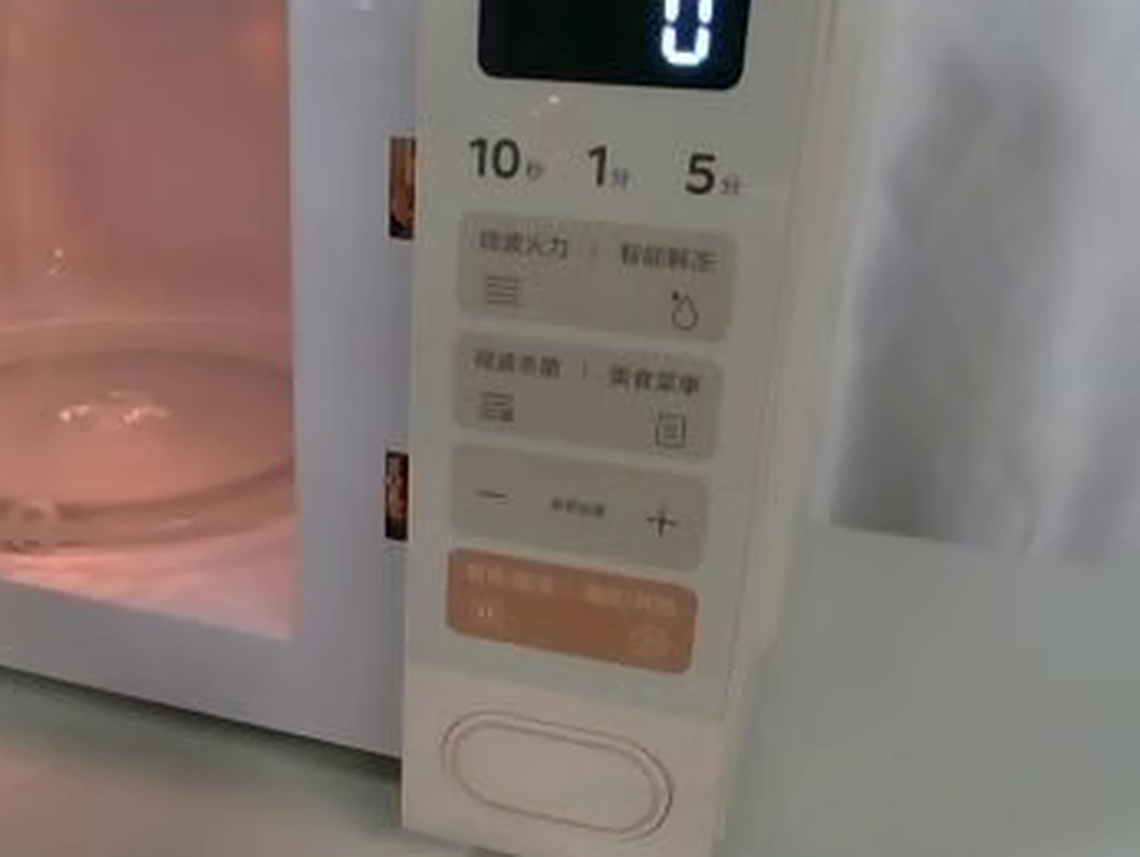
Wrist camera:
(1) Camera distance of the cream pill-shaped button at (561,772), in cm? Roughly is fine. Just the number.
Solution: 32
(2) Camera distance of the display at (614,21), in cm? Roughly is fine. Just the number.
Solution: 25
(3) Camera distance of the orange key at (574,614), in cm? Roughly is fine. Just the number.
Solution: 31
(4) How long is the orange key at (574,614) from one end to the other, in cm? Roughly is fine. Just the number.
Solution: 6
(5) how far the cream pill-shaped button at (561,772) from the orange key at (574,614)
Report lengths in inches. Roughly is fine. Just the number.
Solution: 2
